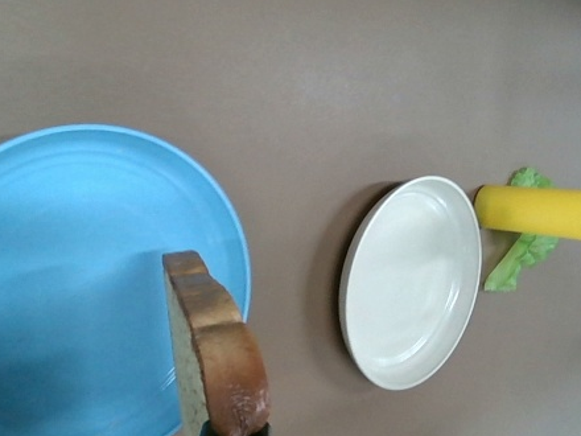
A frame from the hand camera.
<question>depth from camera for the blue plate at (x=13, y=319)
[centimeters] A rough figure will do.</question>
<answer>26cm.</answer>
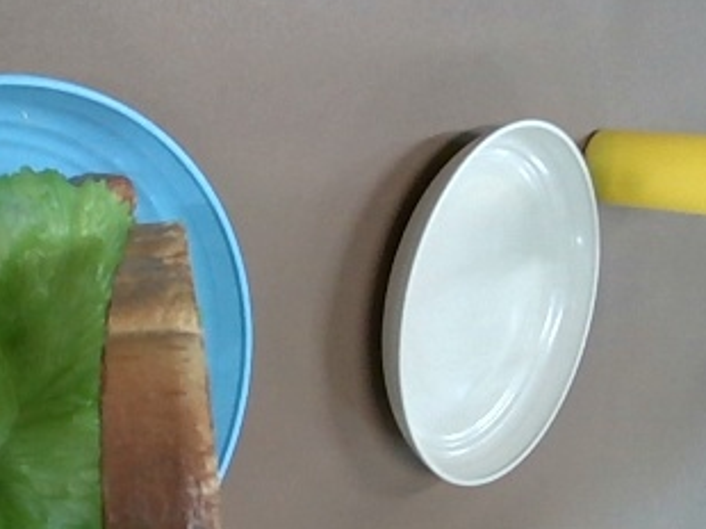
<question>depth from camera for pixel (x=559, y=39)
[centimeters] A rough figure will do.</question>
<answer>55cm.</answer>
